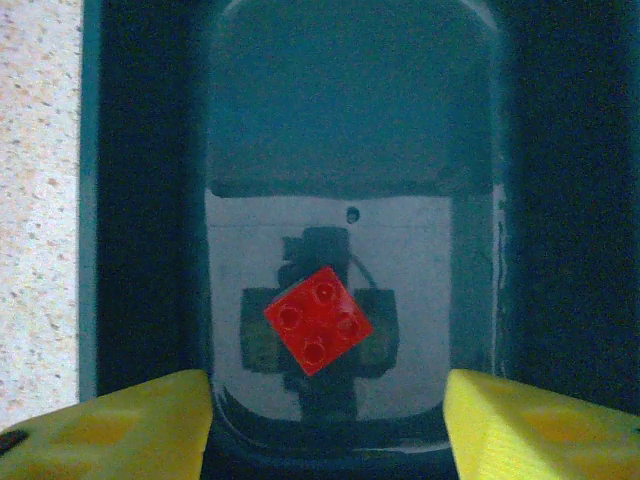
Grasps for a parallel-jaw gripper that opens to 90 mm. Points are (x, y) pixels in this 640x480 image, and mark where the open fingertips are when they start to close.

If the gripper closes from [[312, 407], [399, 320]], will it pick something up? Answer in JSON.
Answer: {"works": false, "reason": "slips"}

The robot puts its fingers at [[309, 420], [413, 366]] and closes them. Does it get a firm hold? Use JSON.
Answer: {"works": false, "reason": "misses"}

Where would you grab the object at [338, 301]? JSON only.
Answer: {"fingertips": [[291, 261], [342, 375]]}

